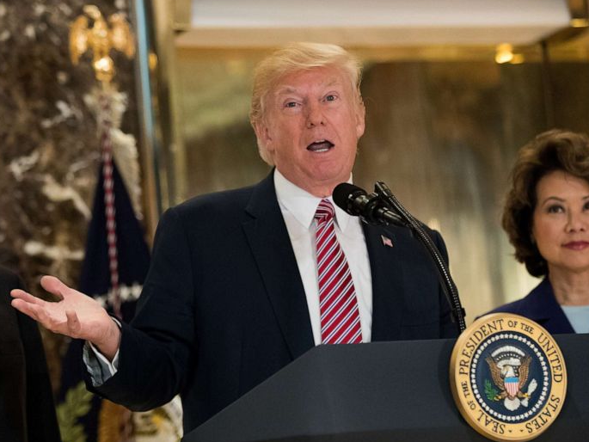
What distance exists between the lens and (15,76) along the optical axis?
953 centimetres

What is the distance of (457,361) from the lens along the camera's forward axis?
3.49 metres

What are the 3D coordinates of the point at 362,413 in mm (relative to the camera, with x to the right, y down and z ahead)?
(103, 291, 3404)

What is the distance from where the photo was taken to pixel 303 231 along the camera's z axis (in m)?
5.06

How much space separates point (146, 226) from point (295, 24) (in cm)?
139

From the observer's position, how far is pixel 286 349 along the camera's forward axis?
185 inches

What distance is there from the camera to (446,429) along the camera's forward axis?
350 cm

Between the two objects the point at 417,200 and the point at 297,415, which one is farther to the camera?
the point at 417,200

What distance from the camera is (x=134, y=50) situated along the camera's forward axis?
9.82m

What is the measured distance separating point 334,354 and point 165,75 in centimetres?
642

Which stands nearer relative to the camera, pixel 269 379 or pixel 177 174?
pixel 269 379

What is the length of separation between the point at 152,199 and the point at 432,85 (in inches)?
83.0

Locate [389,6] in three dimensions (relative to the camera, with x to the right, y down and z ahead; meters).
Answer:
(0.45, -1.02, 10.67)

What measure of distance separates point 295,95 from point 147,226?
438 centimetres

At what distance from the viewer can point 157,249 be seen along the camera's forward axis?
16.4ft

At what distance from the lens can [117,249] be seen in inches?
358

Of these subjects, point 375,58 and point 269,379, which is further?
point 375,58

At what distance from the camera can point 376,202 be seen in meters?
4.24

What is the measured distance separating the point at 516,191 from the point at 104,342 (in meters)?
3.24

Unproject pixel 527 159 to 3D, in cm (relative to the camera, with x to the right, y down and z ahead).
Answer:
(75, -20, 725)

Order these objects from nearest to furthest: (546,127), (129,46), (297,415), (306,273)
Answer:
(297,415)
(306,273)
(129,46)
(546,127)

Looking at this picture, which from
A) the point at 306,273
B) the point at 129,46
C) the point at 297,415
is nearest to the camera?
the point at 297,415

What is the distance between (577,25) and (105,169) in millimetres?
2993
